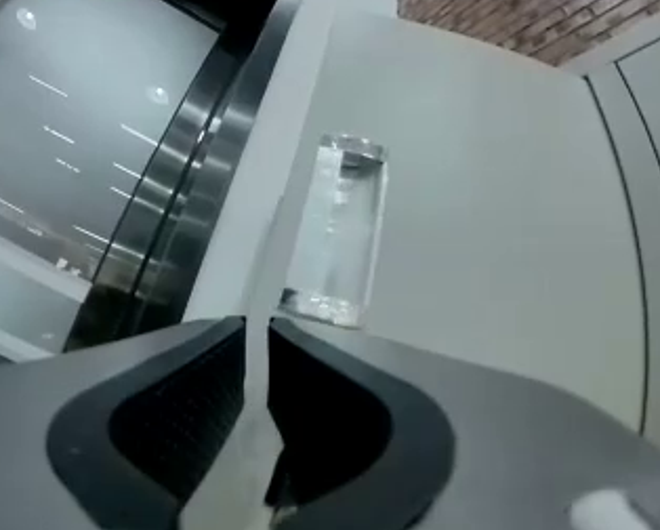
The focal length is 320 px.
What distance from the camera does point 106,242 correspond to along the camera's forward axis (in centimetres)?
66.1

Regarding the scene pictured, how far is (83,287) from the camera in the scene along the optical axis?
626 mm

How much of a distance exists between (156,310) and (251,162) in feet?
1.258

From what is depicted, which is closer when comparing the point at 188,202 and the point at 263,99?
the point at 188,202

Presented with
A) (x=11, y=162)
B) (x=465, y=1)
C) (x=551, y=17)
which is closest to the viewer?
(x=11, y=162)

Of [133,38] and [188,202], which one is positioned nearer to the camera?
[188,202]

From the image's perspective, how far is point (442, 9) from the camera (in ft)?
3.436

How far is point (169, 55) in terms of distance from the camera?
75.5 cm

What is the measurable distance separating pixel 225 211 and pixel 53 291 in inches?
17.83

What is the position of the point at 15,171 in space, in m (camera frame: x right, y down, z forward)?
(-0.740, -0.170, 0.511)

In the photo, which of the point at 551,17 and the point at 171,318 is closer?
the point at 171,318

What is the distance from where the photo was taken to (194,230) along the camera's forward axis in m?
0.588

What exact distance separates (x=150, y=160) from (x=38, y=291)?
0.434 metres

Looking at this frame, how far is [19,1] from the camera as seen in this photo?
0.434 metres

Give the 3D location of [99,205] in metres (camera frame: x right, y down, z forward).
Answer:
(-0.562, -0.118, 0.649)

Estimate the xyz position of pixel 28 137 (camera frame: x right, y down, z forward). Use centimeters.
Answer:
(-73.9, -26.4, 52.3)

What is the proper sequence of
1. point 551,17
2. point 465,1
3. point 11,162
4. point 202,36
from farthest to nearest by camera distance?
1. point 465,1
2. point 202,36
3. point 551,17
4. point 11,162

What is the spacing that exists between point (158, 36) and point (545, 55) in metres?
1.174

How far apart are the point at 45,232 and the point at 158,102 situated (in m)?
0.482

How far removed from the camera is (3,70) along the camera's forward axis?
45.1 cm

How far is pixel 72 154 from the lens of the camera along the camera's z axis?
59.9 centimetres

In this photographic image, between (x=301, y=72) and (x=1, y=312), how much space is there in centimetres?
101.9

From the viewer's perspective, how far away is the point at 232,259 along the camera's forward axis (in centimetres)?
65.0
